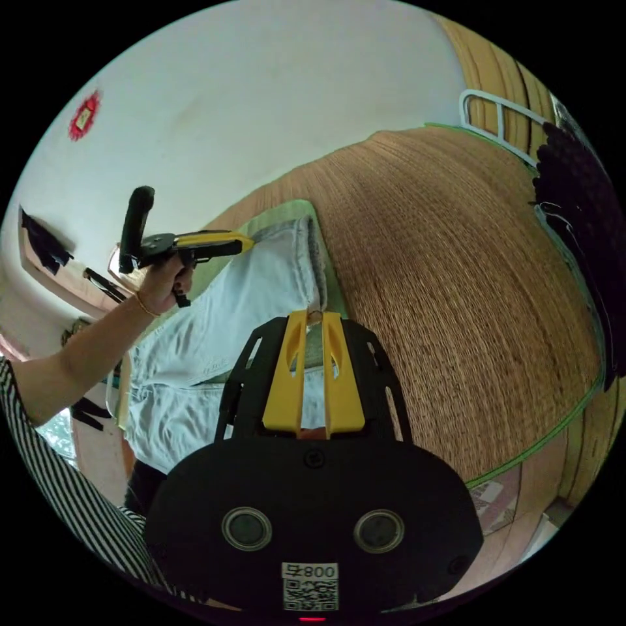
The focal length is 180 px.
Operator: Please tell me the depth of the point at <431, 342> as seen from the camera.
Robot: About 22.9 cm.
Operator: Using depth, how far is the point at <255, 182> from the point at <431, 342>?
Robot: 92.8 cm
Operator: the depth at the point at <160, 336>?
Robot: It's roughly 59.6 cm from the lens.
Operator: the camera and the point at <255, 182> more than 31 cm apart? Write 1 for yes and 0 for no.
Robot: 1
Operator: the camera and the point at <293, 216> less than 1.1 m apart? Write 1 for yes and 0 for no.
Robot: 1
